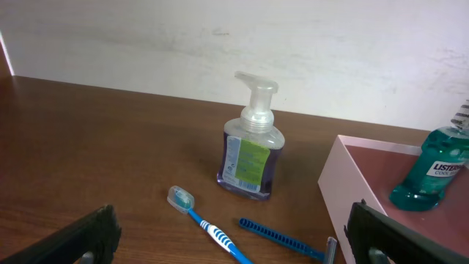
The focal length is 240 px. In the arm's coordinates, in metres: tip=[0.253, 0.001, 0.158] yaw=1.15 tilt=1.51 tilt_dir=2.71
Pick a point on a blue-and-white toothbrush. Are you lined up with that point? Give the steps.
Blue-and-white toothbrush: pixel (181, 201)
Spot straight below the gripper: below the image
Offset right in the image ≈ -0.046 m
Offset up in the image ≈ 0.151 m
Image right, in the arm's axes = (cos(yaw), sin(yaw)) = (cos(1.15), sin(1.15)) = (0.408, 0.913)
Image up, in the arm's axes = (-sin(yaw), cos(yaw)) = (-0.913, 0.408)
Move = offset right × image right + offset up × image up = -0.046 × (0.408, 0.913) + 0.151 × (-0.913, 0.408) = (-0.157, 0.020) m
Target = tip + move = (0.253, 0.001) + (-0.157, 0.020) = (0.096, 0.021) m
Length of the move = √((-0.157)² + 0.020²) = 0.158 m
Lined up (within 0.02 m)? 0.158 ≥ 0.02, so no
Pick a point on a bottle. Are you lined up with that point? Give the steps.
Bottle: pixel (254, 140)
Spot straight below the gripper: below the image
Offset right in the image ≈ 0.035 m
Offset up in the image ≈ 0.182 m
Image right, in the arm's axes = (cos(yaw), sin(yaw)) = (cos(1.15), sin(1.15)) = (0.408, 0.913)
Image up, in the arm's axes = (-sin(yaw), cos(yaw)) = (-0.913, 0.408)
Move = offset right × image right + offset up × image up = 0.035 × (0.408, 0.913) + 0.182 × (-0.913, 0.408) = (-0.152, 0.106) m
Target = tip + move = (0.253, 0.001) + (-0.152, 0.106) = (0.101, 0.107) m
Length of the move = √((-0.152)² + 0.106²) = 0.185 m
Lined up (within 0.02 m)? 0.185 ≥ 0.02, so no
